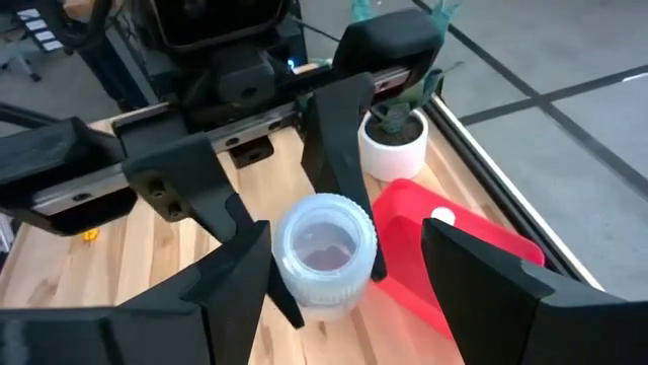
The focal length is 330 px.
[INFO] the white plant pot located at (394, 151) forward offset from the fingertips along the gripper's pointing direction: 34.6 centimetres
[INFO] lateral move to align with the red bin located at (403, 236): right: 9.8 centimetres
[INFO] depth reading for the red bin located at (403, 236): 44.5 centimetres
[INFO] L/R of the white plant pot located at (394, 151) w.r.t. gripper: right
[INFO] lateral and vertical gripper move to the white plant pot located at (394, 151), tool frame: right: 8.7 centimetres; down: 6.6 centimetres
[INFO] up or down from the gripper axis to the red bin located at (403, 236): down
